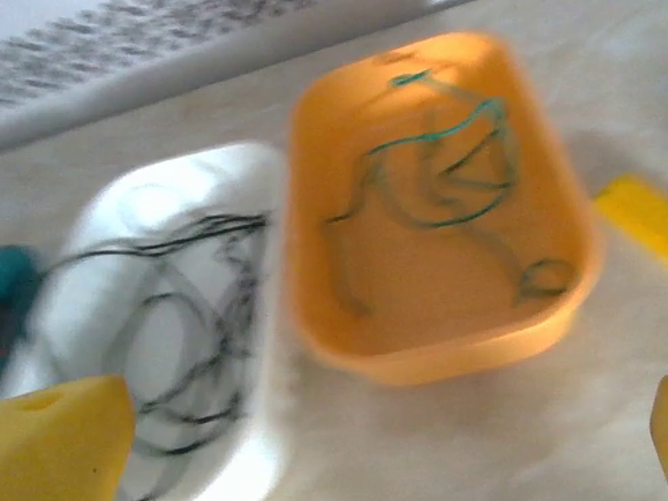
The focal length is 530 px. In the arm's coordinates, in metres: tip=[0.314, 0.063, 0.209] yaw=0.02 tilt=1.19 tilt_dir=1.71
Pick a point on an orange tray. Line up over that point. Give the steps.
Orange tray: pixel (428, 353)
Spot straight below the gripper: below the image
Error right in the image ≈ -0.019 m
Error up in the image ≈ 0.074 m
Image right, in the arm's axes = (cos(yaw), sin(yaw)) = (cos(0.02), sin(0.02)) = (1.000, 0.020)
Image up, in the arm's axes = (-sin(yaw), cos(yaw)) = (-0.020, 1.000)
Move = error right * image right + error up * image up = -0.019 * (1.000, 0.020) + 0.074 * (-0.020, 1.000) = (-0.020, 0.074) m
Goal = tip + move = (0.314, 0.063) + (-0.020, 0.074) = (0.294, 0.137) m
Length of the move = sqrt((-0.020)^2 + 0.074^2) = 0.077 m
Lined up already (within 0.02 m)? 0.077 >= 0.02, so no
